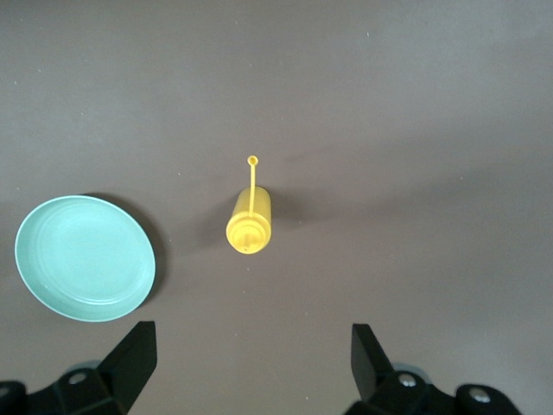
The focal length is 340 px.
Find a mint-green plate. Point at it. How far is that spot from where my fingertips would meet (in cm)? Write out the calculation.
Where the fingertips would meet: pixel (256, 330), depth ≈ 16.4 cm
Mint-green plate: pixel (85, 259), depth ≈ 50.2 cm
Ahead = object depth - fingertip depth = 50.2 - 16.4 = 33.8 cm
Right of the fingertips ≈ -28.2 cm
Down from the fingertips ≈ 1.7 cm
Distance = sqrt(ahead^2 + right^2 + down^2) = sqrt(33.8^2 + (-28.2)^2 + 1.7^2) = 44.1 cm
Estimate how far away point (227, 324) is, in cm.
54.5
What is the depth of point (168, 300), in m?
0.530
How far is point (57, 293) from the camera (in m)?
0.507
